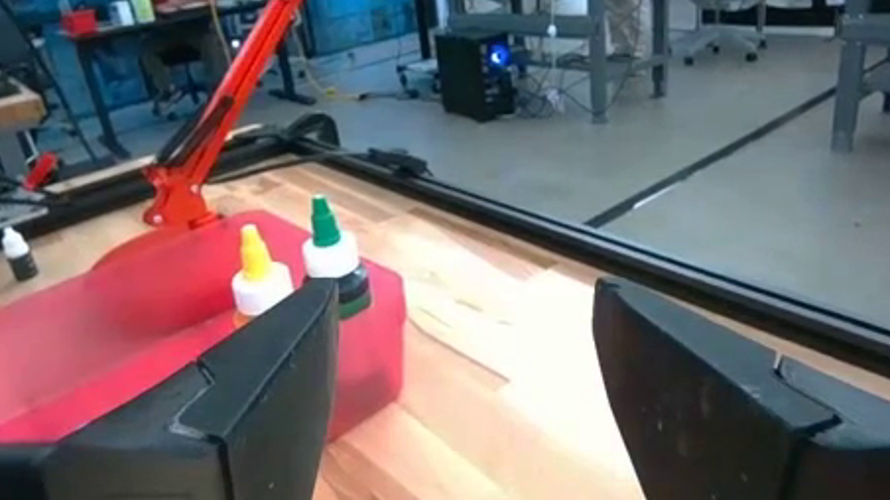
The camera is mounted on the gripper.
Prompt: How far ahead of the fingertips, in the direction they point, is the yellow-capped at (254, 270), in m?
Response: The yellow-capped at (254, 270) is 0.174 metres ahead.

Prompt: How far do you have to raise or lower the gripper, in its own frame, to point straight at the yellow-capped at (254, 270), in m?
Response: The gripper should go 0.077 metres down.

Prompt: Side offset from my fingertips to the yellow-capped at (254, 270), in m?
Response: Estimate: 0.087 metres left.

